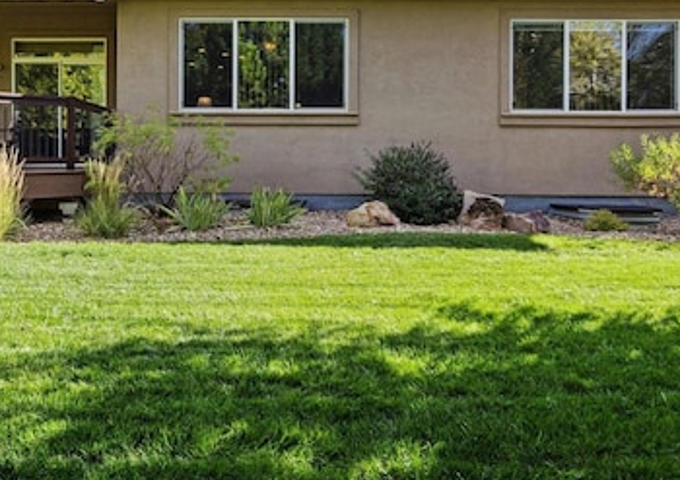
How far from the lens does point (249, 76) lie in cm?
1073

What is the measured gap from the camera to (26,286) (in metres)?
5.06

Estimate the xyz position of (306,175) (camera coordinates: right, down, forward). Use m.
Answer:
(-0.58, -1.08, 10.96)

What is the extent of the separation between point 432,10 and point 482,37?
37.3 inches

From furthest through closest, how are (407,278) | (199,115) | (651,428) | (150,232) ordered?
(199,115) → (150,232) → (407,278) → (651,428)

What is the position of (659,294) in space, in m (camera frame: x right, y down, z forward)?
(2.45, 0.40, 5.47)

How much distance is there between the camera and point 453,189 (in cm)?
1006

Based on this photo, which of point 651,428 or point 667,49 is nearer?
point 651,428

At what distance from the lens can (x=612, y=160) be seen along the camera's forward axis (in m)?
10.5

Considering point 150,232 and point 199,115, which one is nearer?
point 150,232

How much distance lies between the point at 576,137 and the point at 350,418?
9.55 m

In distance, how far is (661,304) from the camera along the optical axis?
5144 millimetres

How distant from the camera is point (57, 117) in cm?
1133

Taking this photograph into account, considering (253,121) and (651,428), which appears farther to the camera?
(253,121)

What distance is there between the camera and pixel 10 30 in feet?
41.0

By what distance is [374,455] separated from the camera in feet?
8.20

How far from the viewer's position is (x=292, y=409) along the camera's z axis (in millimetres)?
2886

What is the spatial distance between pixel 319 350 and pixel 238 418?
1007 millimetres

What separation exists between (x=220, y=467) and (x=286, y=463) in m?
0.23

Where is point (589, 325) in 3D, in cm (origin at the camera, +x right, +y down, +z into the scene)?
(157, 53, 447)

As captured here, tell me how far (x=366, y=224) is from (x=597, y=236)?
3.01 m

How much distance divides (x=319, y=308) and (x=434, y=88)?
23.8 ft

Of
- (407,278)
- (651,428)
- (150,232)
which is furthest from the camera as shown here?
(150,232)
